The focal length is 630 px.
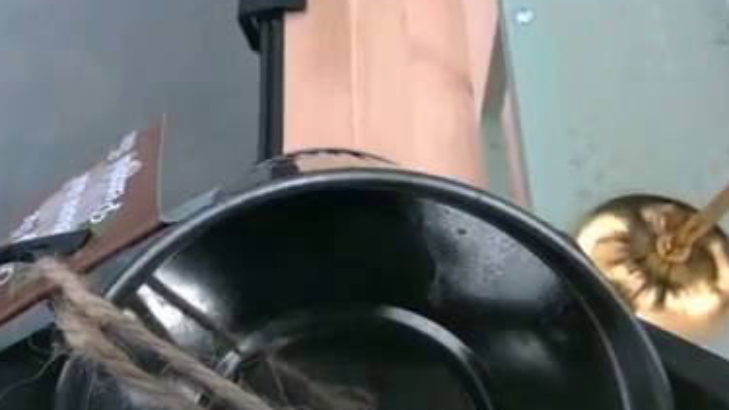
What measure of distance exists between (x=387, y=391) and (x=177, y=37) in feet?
5.63

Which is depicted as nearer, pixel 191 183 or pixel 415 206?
pixel 415 206

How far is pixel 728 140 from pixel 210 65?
1.45 metres

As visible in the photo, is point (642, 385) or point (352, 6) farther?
point (352, 6)

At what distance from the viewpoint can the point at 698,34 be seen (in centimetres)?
33.1

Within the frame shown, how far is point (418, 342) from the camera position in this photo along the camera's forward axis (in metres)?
0.08

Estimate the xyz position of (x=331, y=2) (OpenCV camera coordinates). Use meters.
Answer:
(-0.031, -0.178, 0.562)

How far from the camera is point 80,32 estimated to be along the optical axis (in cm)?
170.6

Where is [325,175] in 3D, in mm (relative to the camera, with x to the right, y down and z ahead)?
(-5, -3, 74)

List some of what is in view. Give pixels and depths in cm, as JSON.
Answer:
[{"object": "silver holder", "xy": [360, 389], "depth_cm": 7.9}]

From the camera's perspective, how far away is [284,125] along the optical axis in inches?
20.47

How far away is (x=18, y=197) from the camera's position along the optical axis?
4.987 ft

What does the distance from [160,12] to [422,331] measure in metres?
1.80

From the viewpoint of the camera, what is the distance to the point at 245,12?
562 mm

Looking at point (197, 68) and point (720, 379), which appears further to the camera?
point (197, 68)

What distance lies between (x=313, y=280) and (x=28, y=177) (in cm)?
170.2

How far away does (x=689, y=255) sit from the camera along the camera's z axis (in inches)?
10.88

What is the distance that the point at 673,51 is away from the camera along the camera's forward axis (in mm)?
328
